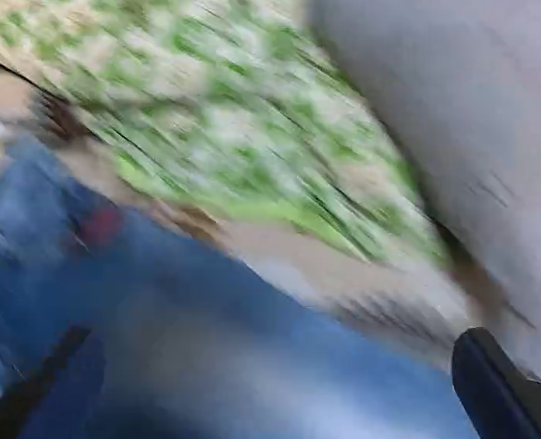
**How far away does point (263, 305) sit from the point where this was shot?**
35.4 centimeters

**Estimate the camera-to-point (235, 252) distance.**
41.5 centimeters

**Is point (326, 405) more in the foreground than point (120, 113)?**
Yes

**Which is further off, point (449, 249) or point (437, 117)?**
Point (449, 249)

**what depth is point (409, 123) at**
40.3 centimeters

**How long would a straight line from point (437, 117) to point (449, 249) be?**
13.8 centimeters

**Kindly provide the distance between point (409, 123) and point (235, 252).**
19.0 centimeters

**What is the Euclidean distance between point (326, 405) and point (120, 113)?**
33.0 centimeters

